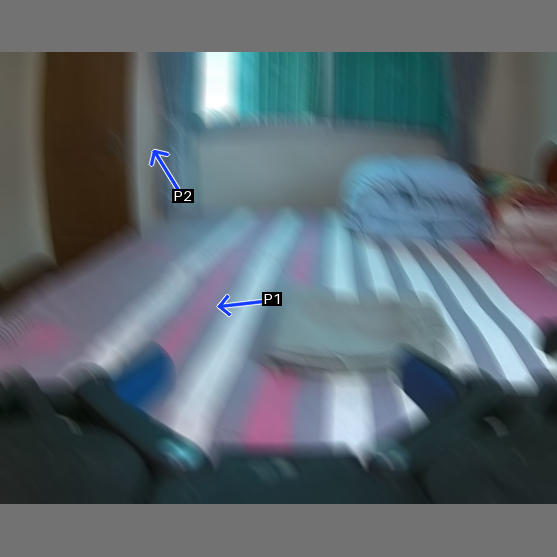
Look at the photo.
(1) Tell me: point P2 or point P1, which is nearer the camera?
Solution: point P1
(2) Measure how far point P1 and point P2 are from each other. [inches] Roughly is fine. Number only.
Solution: 72
